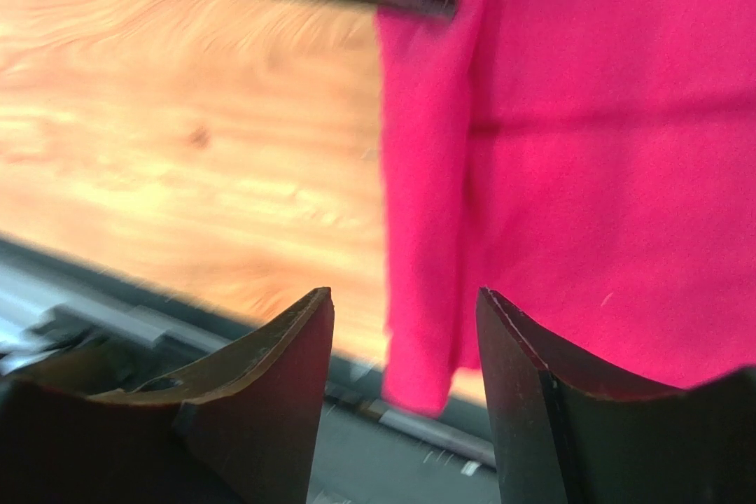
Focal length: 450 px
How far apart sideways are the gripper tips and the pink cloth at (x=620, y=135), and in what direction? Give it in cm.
Maybe 8.5 cm to the right.
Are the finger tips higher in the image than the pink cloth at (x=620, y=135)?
No.
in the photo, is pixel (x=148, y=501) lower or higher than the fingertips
In the photo, pixel (x=148, y=501) appears lower than the fingertips.
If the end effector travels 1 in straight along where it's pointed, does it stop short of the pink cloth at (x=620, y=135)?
Yes
